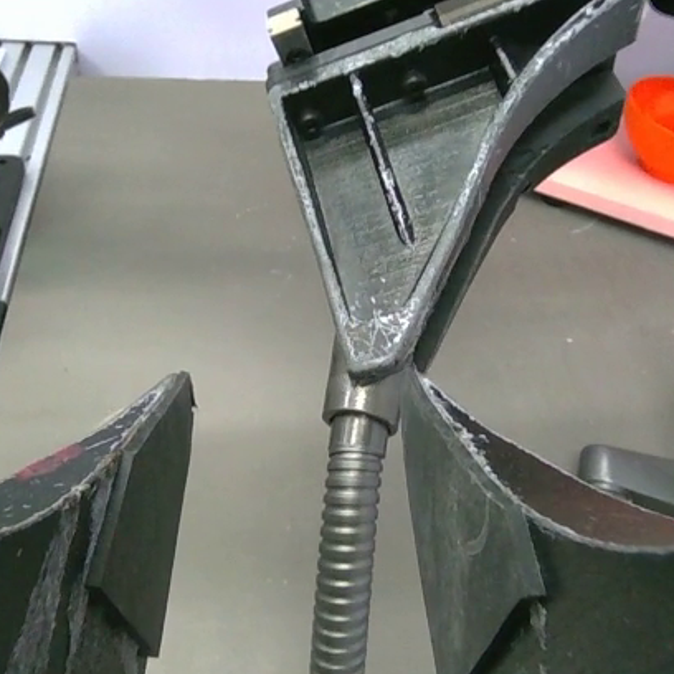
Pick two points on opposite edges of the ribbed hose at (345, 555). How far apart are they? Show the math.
True span ≈ 1.3 cm
Edge pixels: (318, 553), (373, 558)
Apparent span = √((373 - 318)² + (558 - 553)²) = 55 px
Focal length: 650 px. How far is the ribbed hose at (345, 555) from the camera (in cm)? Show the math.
Depth = focal length · true span / apparent span = 650 · 1.3 / 55 = 15.4 cm
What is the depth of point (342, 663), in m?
0.144
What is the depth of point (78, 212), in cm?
49.0
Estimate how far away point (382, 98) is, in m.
0.180
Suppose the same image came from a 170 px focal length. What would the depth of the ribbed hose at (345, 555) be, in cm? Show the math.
Depth = focal length · true span / apparent span = 170 · 1.3 / 55 = 4.0 cm
